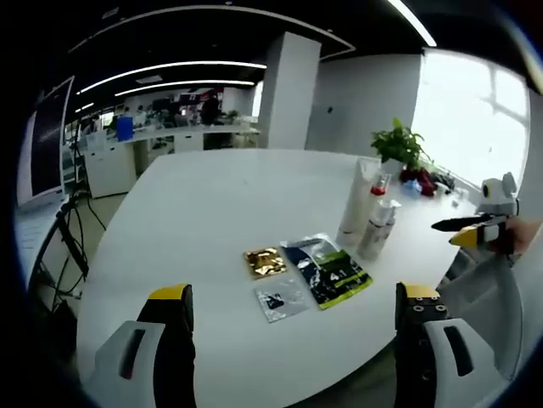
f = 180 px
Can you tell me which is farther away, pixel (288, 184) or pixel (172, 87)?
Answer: Comparing how far pixel (288, 184) and pixel (172, 87) are from the camera, the farther is pixel (172, 87).
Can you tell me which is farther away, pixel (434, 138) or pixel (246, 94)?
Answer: Comparing how far pixel (434, 138) and pixel (246, 94) are from the camera, the farther is pixel (246, 94).
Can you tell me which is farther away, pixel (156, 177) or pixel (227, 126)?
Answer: Comparing how far pixel (156, 177) and pixel (227, 126) are from the camera, the farther is pixel (227, 126).
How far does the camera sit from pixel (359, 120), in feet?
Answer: From the viewpoint of this photo, pixel (359, 120) is 8.3 feet away.
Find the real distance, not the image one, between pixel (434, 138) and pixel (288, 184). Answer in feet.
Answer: The distance from pixel (434, 138) to pixel (288, 184) is 7.3 feet.
